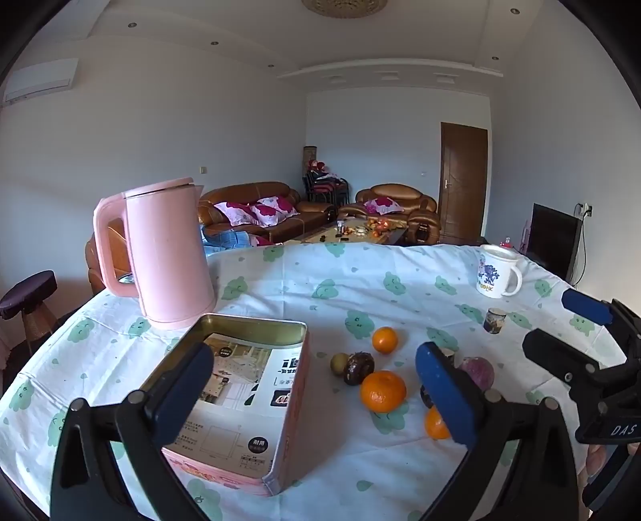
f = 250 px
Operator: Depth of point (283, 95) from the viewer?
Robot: The depth is 345.7 cm.
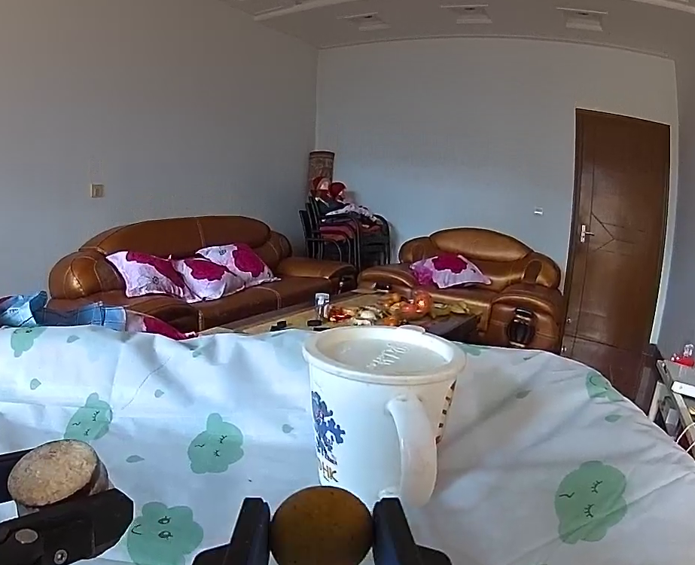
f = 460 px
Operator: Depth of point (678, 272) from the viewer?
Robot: The depth is 314.8 cm.
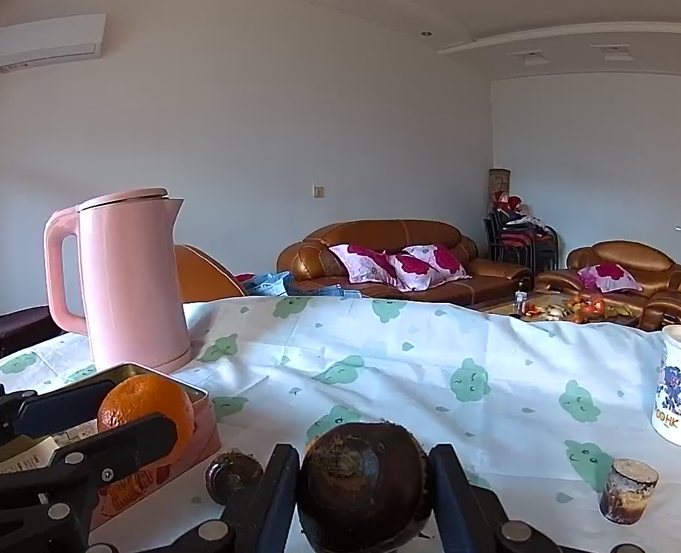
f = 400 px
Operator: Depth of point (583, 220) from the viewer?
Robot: The depth is 369.4 cm.
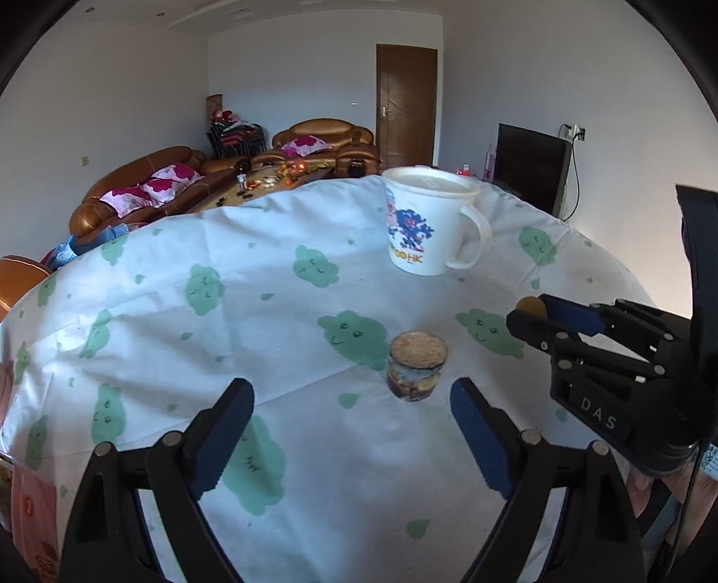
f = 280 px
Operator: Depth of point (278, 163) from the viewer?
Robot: The depth is 279.4 cm.
